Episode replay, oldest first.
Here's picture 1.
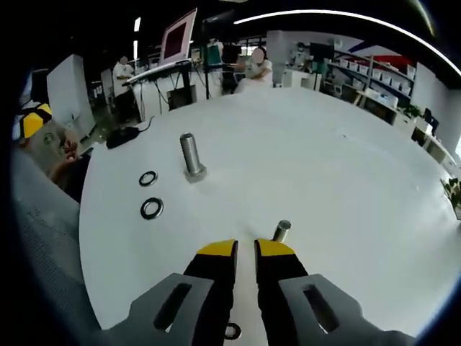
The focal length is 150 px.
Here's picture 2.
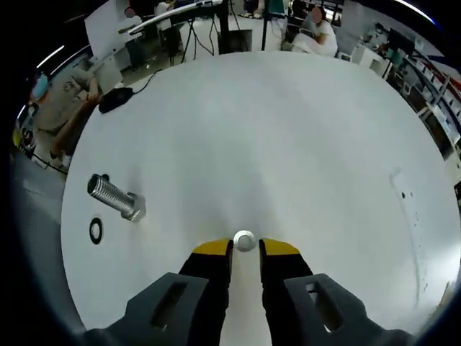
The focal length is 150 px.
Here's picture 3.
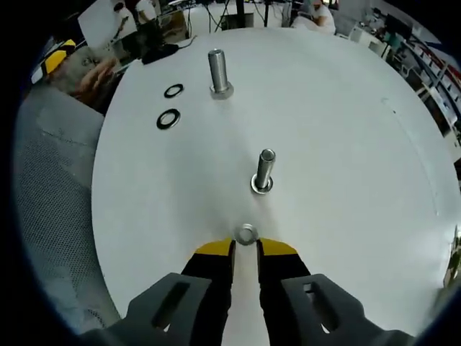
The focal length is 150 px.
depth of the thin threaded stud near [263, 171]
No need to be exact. 10 centimetres
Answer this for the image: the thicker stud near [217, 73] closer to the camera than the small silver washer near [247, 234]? no
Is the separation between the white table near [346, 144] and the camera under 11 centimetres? no
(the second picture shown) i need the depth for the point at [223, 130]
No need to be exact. 18 centimetres
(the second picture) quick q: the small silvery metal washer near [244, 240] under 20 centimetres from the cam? yes
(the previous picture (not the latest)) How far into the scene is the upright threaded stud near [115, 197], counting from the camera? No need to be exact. 10 centimetres
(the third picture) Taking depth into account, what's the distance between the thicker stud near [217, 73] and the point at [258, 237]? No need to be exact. 18 centimetres
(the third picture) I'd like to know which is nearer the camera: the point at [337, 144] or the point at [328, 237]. the point at [328, 237]
